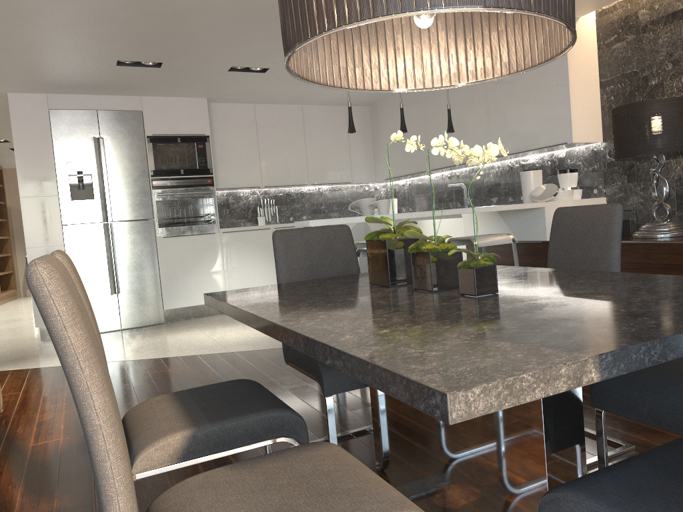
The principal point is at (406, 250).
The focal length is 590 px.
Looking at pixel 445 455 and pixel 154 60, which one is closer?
pixel 445 455

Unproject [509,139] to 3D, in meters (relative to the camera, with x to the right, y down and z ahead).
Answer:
(0.98, -1.05, 5.53)

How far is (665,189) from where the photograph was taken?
4.14m

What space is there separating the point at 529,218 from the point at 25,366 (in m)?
4.31

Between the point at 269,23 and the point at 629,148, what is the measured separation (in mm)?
2783

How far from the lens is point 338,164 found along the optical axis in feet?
25.5

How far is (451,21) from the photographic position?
1356mm

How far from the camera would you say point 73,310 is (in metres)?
0.77

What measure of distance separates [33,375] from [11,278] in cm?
799

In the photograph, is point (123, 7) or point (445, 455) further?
point (123, 7)

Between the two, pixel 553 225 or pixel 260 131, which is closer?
pixel 553 225

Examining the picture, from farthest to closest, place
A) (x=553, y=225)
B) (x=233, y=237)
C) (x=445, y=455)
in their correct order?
(x=233, y=237), (x=553, y=225), (x=445, y=455)

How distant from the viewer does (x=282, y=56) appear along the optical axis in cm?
529

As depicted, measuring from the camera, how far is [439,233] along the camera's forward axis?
611cm

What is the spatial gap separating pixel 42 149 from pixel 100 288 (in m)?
1.51

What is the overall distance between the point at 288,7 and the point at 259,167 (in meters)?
6.02

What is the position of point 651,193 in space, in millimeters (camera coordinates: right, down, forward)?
(1778, -413, 4241)

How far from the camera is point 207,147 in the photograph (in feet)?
22.0

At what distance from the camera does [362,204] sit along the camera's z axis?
14.4 feet

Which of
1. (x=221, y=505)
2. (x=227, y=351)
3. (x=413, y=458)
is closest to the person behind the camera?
(x=221, y=505)

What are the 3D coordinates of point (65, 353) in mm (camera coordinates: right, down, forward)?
(-439, 133, 756)

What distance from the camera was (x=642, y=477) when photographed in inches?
40.6

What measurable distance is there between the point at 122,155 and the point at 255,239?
1675 mm
